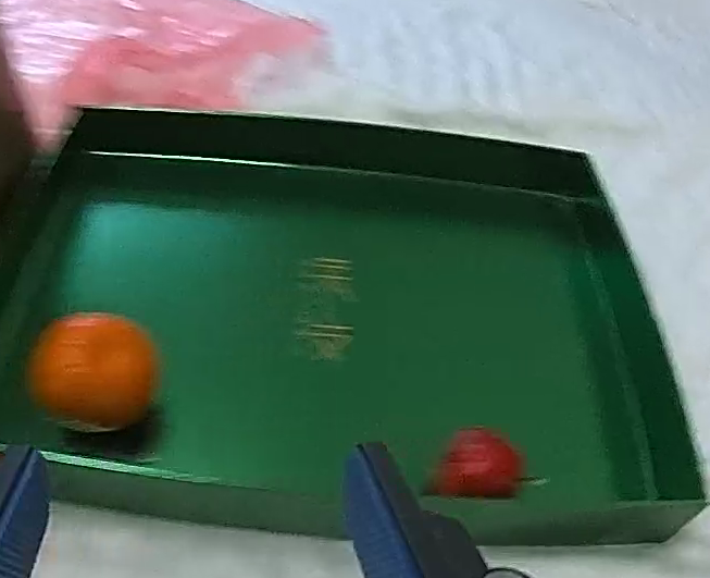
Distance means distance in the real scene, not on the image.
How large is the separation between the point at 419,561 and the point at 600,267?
28.5 centimetres

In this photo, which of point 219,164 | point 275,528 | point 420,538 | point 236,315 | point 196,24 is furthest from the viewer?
point 196,24

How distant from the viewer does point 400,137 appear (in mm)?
364

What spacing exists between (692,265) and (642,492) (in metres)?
0.155

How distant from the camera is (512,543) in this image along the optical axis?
0.226m

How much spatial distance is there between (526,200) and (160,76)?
0.229 metres

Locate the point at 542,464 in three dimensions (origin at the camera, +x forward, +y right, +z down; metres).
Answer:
(0.260, 0.079, 0.070)

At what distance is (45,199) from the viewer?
0.305m

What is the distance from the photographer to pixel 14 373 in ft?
0.817

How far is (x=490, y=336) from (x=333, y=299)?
0.246 feet

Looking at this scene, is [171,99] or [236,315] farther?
[171,99]

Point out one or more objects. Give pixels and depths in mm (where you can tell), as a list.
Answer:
- small red fruit [478,463]: 228 mm
- green tray [639,272]

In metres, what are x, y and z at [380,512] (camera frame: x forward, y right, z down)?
(0.098, 0.005, 0.034)

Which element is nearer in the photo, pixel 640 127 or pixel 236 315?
pixel 236 315

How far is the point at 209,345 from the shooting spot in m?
0.277

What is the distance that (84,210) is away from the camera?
32.4cm

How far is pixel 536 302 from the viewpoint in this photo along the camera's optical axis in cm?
32.6

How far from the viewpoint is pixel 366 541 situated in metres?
0.105
